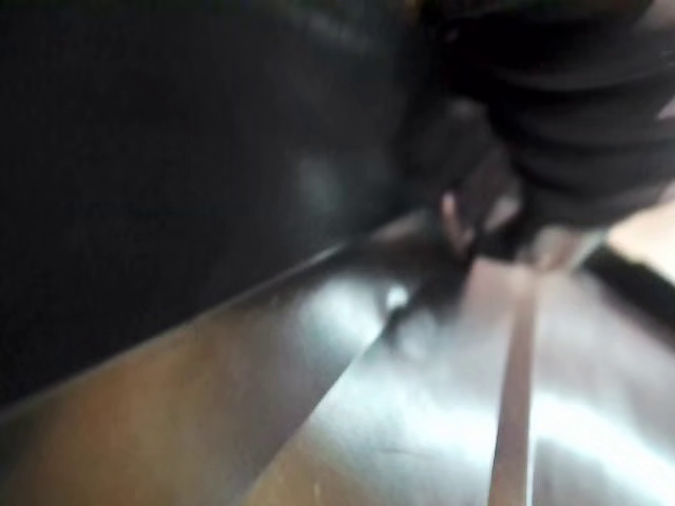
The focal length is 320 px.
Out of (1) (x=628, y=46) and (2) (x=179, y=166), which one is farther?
(1) (x=628, y=46)

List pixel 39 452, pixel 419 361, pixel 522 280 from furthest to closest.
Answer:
pixel 522 280 > pixel 419 361 > pixel 39 452

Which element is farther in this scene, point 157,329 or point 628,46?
point 628,46

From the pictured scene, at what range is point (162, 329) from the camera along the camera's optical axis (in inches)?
1.55

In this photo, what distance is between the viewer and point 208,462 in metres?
0.049

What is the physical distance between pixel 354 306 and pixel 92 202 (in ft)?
0.140

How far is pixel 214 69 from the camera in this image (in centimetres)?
3.7

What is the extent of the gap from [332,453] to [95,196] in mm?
45

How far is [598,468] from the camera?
0.214 ft

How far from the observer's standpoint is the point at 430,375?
60 mm

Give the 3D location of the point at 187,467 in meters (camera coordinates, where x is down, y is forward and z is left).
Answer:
(0.031, 0.048, 0.024)

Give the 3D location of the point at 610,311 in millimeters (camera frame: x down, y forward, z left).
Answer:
(14, 90, -75)

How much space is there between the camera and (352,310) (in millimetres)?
61

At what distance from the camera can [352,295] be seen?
6.2 cm

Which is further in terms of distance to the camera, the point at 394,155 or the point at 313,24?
the point at 394,155

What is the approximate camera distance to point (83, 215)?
0.040 metres

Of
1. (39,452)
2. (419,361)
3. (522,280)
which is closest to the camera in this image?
(39,452)

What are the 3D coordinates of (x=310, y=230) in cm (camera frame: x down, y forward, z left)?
(-0.6, 5.4, 0.6)

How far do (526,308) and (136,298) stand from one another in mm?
85

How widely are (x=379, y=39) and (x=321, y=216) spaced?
0.101 ft

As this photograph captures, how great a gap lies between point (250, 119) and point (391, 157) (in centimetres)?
3.3

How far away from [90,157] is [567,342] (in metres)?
0.100

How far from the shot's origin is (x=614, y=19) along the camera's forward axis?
0.202 feet
